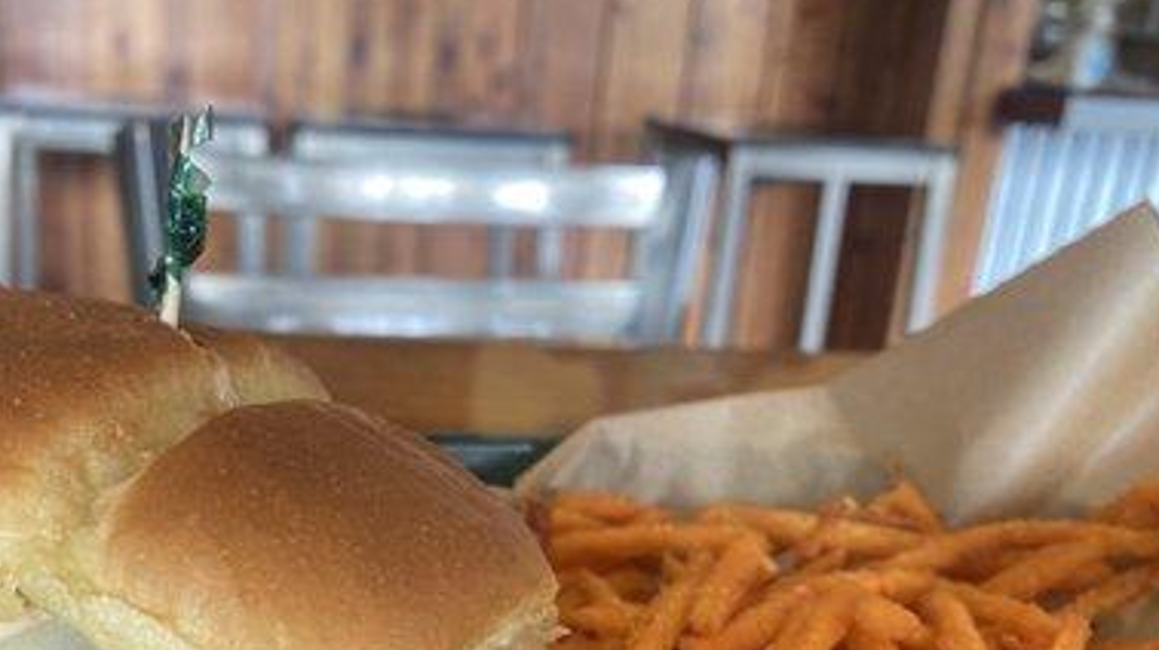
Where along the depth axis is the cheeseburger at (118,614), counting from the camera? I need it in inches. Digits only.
11.8
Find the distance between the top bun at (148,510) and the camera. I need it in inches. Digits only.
11.9
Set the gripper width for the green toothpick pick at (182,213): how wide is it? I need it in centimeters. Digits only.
0.6
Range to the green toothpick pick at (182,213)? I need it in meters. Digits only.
0.325
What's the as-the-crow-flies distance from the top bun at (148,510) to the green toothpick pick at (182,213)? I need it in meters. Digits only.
0.049
